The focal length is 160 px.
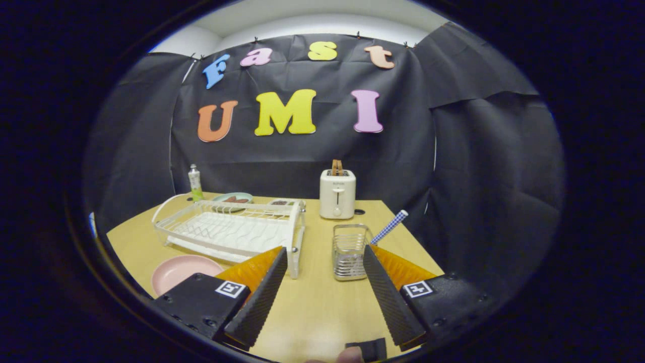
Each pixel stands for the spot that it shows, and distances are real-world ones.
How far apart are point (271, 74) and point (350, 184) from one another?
2.851 feet

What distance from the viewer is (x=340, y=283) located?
0.25 m

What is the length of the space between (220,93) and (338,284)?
1215mm

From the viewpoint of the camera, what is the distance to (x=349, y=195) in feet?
1.68

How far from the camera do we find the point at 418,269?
8.6 cm

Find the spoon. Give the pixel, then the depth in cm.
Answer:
(389, 227), 22.3 cm

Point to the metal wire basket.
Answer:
[348, 252]

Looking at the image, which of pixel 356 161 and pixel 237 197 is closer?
pixel 237 197

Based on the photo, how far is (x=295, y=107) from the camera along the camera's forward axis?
76.4cm

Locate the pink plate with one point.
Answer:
(183, 269)

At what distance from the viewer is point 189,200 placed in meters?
0.63

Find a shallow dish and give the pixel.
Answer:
[233, 198]

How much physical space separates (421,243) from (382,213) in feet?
1.80

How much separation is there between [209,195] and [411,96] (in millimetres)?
1373

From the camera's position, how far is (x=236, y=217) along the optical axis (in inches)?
18.14

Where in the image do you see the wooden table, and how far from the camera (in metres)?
(312, 303), 0.195 metres

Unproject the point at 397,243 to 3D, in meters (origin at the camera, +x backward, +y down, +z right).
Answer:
(-0.366, 0.171, 0.180)

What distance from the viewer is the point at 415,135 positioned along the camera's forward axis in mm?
779

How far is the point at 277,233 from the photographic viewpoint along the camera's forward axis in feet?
1.34

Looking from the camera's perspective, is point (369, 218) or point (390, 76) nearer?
point (369, 218)

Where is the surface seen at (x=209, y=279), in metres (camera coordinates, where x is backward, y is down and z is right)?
(-0.060, 0.065, -0.071)

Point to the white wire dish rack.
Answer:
[232, 229]

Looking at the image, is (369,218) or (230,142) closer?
(369,218)
